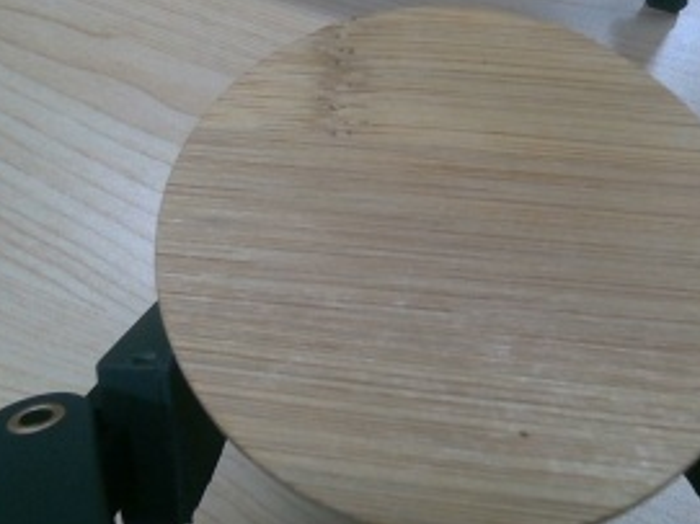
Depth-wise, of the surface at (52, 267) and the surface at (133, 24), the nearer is the surface at (52, 267).
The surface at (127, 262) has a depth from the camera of 16.5 cm.
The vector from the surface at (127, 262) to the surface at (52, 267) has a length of 2.1 cm.
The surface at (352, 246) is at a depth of 5.0 cm.
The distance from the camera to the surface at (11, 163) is 18.1 cm.
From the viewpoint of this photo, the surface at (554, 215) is 5.0 cm away.
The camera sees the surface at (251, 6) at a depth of 20.2 cm.
